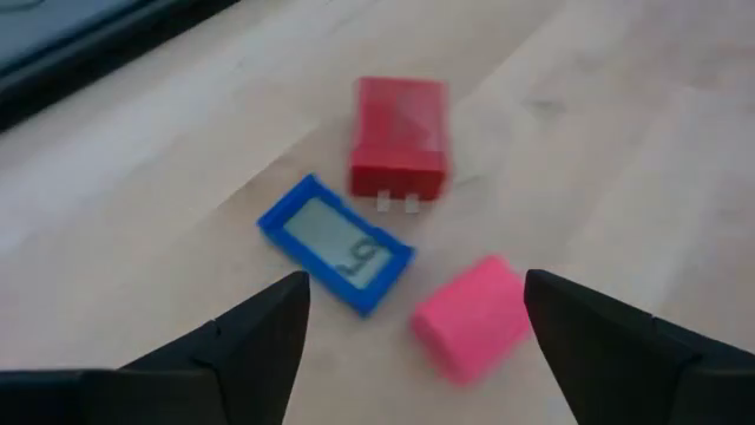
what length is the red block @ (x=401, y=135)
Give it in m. 0.061 m, roughly.
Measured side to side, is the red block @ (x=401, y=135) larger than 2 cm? Yes
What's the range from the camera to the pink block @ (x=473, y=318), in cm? Estimated at 13.6 cm.
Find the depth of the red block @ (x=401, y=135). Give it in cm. Maybe 17.6 cm.
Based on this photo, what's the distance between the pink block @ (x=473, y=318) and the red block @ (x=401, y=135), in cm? roughly 8.7 cm
